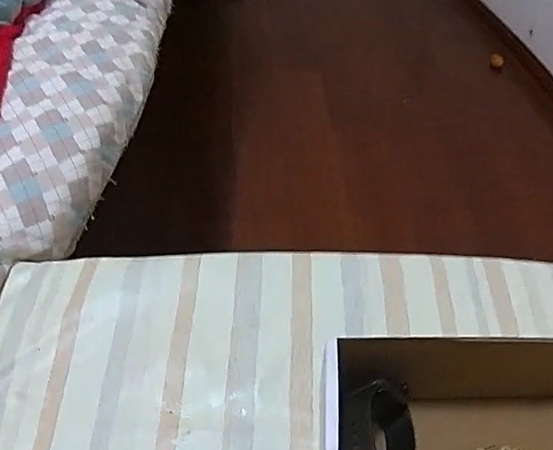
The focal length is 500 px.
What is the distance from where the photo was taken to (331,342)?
0.767 feet

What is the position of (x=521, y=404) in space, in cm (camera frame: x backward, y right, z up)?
(-27.7, 16.2, -10.6)

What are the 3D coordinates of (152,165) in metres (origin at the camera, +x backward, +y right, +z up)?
(-1.161, -0.292, 0.149)

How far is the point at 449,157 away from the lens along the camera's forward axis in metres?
1.169

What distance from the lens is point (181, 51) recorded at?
161.0 cm

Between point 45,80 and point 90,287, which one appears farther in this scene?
point 45,80

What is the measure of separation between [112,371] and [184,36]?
1622 mm

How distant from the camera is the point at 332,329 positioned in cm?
32.2

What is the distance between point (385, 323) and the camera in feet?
1.065

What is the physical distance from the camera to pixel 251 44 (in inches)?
63.44

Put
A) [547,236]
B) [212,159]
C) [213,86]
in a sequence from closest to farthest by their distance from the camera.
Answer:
1. [547,236]
2. [212,159]
3. [213,86]

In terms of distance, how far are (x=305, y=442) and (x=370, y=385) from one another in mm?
54

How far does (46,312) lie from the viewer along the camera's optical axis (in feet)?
1.101

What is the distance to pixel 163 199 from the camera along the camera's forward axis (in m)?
1.074

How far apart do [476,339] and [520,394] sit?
0.082 meters

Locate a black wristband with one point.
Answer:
(376, 431)

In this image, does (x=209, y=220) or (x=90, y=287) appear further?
(x=209, y=220)

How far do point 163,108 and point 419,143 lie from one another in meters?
0.685

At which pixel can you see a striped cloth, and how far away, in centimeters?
(178, 371), 30.2 centimeters
